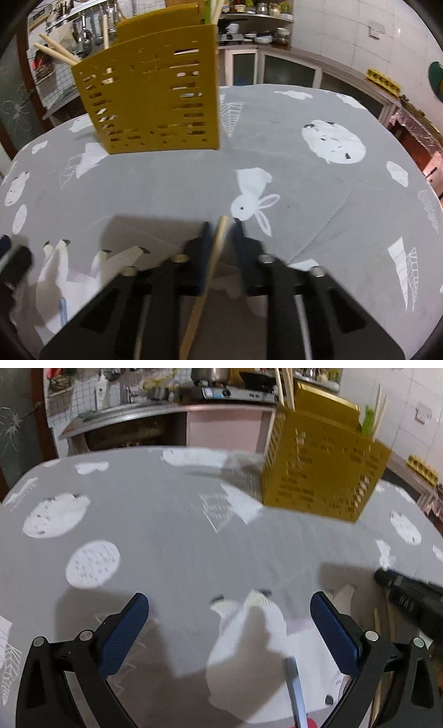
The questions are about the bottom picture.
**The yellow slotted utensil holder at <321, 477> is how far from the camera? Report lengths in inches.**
8.1 in

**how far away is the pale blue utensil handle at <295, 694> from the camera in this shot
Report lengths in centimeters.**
10.6 cm

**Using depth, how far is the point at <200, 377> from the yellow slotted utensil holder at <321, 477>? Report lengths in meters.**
1.126 m

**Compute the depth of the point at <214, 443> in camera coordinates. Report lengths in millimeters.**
1035 mm

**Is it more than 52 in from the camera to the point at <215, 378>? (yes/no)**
no

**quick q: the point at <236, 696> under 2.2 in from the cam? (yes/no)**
no

